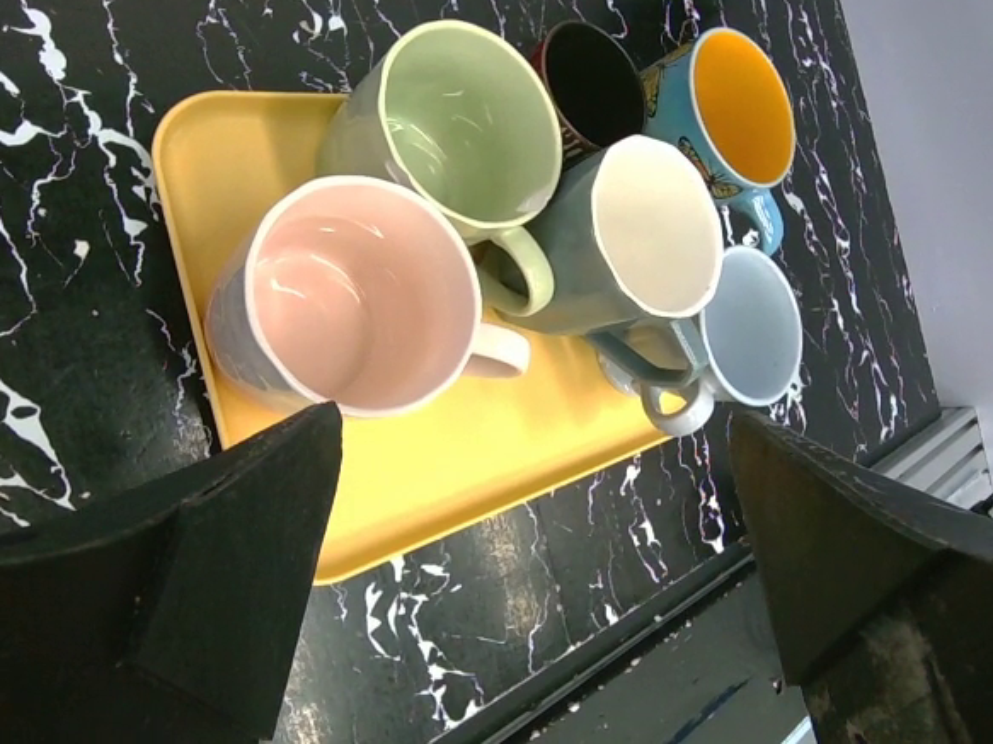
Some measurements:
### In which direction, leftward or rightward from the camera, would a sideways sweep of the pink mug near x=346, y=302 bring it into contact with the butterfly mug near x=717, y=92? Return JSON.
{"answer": "rightward"}

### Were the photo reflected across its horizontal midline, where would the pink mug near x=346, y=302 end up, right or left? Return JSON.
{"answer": "left"}

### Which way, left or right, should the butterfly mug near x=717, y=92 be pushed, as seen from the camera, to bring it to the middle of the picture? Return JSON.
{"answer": "left"}

